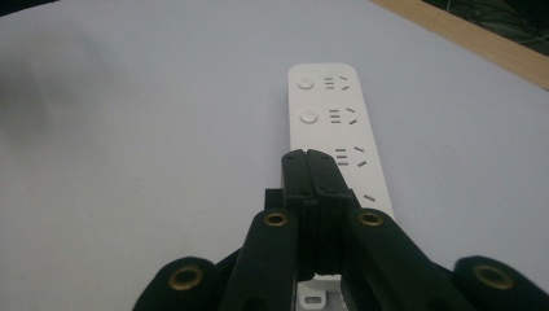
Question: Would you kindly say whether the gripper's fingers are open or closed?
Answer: Closed together

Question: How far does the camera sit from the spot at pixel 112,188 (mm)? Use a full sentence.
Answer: The camera's distance to the spot at pixel 112,188 comes out to 236 mm.

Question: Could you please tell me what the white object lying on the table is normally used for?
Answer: Powering several electrical devices

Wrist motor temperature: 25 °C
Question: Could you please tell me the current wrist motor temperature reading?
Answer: 25 °C

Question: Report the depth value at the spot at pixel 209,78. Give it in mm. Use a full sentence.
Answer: Seen from the camera, the spot at pixel 209,78 lies at a depth of 317 mm.

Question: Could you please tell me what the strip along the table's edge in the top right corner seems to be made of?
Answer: It seems to be made of wood or a wood-like material.

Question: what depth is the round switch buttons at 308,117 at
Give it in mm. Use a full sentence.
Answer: The round switch buttons at 308,117 sit 233 mm from the camera.

